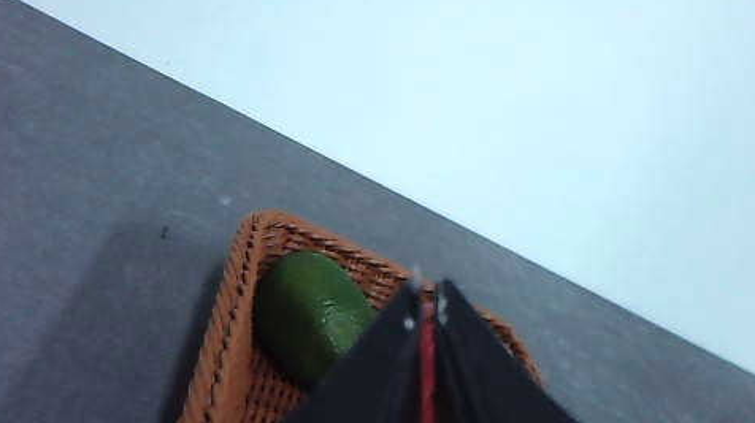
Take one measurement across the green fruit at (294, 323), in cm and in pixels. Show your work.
Actual size ≈ 5.7 cm
Edge pixels: (267, 351), (345, 273)
Apparent size = sqrt((345 - 267)^2 + (351 - 273)^2) = 110 px
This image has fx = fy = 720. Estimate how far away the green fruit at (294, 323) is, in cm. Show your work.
Depth = focal length * actual size / apparent size = 720 * 5.7 / 110 = 37.3 cm
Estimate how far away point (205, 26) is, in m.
0.696
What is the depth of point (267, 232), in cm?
41.5
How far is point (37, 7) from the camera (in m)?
0.671
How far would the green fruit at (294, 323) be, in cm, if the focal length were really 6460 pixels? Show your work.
Depth = focal length * actual size / apparent size = 6460 * 5.7 / 110 = 334.7 cm
